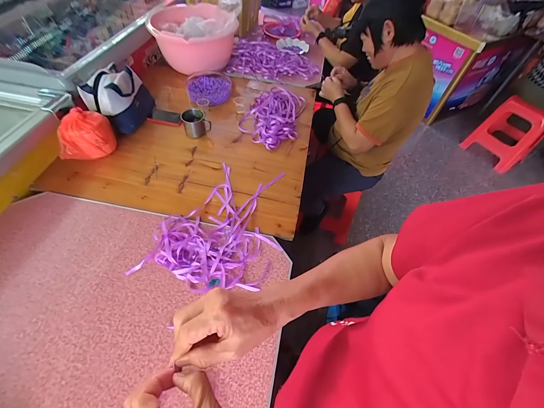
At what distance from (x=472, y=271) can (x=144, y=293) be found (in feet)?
2.167

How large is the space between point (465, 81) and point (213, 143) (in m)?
1.803

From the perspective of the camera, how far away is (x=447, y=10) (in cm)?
151.6

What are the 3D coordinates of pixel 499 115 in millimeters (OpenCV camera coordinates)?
(1440, -562, 1659)

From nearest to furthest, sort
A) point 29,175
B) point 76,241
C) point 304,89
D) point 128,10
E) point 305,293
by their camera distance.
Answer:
point 305,293 → point 76,241 → point 29,175 → point 304,89 → point 128,10

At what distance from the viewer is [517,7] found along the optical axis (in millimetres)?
1422

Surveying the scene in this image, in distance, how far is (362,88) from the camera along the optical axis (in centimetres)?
105.7

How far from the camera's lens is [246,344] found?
283mm

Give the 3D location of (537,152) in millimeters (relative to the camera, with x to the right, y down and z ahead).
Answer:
(1835, -359, 1813)

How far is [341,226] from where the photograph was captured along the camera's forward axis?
4.910 ft

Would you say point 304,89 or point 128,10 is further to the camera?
point 128,10

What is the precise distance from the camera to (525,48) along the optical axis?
1658 mm

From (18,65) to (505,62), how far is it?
101.69 inches

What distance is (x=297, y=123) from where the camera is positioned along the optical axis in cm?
103.9

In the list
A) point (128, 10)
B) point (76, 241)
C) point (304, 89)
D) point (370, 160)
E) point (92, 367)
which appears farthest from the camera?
point (128, 10)

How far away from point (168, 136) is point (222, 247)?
1.763 ft

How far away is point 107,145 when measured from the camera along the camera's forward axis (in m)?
0.872

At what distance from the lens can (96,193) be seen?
0.799 m

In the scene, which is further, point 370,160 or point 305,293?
point 370,160

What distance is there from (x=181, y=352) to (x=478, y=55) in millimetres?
2129

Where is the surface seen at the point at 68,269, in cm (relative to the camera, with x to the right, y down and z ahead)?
(-51.5, 16.6, 65.4)

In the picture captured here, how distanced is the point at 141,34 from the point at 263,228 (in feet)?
3.414
